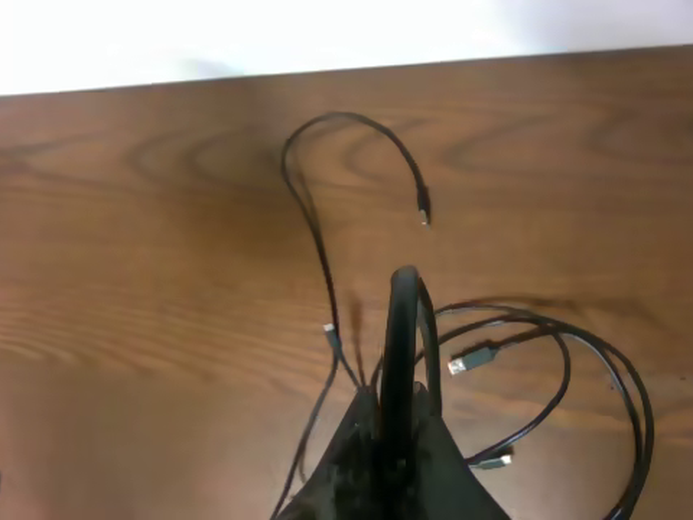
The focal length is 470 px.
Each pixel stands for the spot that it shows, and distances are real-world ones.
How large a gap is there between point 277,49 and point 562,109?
0.976ft

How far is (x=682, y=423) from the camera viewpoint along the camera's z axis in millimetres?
356

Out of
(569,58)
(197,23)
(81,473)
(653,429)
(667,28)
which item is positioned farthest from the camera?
(81,473)

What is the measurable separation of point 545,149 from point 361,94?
20.2cm

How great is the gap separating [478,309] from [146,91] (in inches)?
19.42

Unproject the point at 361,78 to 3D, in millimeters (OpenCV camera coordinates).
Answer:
(18, -198, 511)

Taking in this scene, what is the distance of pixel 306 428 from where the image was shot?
1.509 ft

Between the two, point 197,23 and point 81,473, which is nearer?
point 197,23

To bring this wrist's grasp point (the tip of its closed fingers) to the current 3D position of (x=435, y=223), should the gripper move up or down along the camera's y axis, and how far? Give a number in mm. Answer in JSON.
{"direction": "up", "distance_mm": 70}

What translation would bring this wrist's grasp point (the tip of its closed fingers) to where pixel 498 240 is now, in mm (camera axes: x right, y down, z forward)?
(137, -53, 337)

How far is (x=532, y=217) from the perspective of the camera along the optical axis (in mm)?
425

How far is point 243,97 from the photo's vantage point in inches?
21.99

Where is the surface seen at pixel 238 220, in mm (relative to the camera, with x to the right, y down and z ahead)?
(-118, -44, 530)

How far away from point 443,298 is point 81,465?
442 millimetres

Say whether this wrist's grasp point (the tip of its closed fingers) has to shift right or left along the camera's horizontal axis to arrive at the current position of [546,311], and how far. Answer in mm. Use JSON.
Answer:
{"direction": "right", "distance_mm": 173}

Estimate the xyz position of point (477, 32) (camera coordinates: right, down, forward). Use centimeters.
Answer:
(12.3, -21.4, 43.0)

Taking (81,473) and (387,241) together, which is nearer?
(387,241)

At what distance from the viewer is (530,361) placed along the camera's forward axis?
0.40 metres

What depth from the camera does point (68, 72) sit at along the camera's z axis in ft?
2.00

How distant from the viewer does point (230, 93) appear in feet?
1.86

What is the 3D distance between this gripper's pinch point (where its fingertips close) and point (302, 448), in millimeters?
395

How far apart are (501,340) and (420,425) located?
36.2cm

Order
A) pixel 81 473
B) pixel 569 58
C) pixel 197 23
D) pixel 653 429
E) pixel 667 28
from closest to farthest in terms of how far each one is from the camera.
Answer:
1. pixel 653 429
2. pixel 667 28
3. pixel 569 58
4. pixel 197 23
5. pixel 81 473

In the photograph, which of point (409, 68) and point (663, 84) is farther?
point (409, 68)

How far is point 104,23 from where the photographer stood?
499 mm

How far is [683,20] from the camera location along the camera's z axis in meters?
0.38

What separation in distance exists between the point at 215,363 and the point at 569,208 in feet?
1.27
